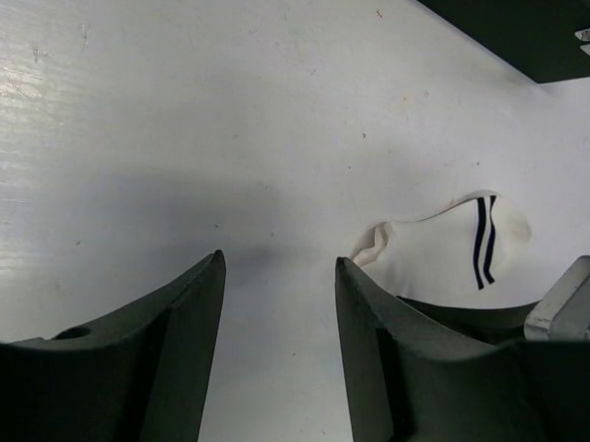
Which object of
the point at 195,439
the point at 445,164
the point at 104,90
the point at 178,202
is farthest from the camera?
the point at 445,164

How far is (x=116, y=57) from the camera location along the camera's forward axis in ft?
0.559

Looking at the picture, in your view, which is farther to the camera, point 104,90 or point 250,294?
point 250,294

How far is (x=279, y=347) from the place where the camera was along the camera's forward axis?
24.2 centimetres

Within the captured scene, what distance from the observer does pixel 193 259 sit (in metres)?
0.204

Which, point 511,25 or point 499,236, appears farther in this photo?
point 499,236

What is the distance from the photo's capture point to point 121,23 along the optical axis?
0.555 feet

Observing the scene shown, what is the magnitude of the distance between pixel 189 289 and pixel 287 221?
0.422 feet

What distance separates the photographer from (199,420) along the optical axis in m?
0.118

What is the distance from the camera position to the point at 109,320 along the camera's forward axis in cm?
8.4

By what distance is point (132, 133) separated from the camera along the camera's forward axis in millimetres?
179

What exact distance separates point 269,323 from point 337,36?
0.175m

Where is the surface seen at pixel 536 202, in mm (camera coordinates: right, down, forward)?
(231, -18, 371)

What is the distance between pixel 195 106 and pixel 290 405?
0.193 m

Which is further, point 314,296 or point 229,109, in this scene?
point 314,296

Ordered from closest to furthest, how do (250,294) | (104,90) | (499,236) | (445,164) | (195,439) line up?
(195,439) → (104,90) → (250,294) → (445,164) → (499,236)

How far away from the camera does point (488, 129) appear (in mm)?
315

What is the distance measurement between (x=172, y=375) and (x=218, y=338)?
133mm

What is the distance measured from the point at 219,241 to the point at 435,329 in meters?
0.146

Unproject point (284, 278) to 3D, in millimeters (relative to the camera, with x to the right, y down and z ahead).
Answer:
(-6, 34, 235)

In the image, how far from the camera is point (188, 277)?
0.384 feet

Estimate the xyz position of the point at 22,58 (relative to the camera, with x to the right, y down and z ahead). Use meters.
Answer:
(-0.109, -0.065, 0.153)
